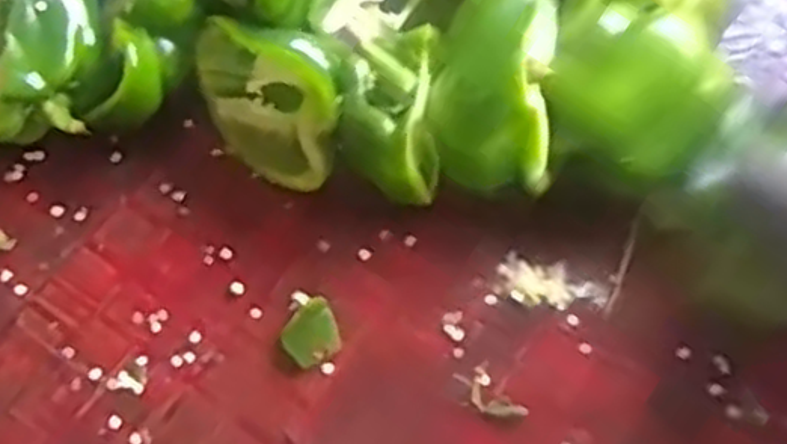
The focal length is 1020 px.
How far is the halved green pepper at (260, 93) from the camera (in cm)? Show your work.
Edges: (281, 29), (281, 188)
Actual span: about 6.9 cm
Apparent span = 188 - 29 = 159 px
Depth = focal length * actual span / apparent span = 1020 * 6.9 / 159 = 44.3 cm
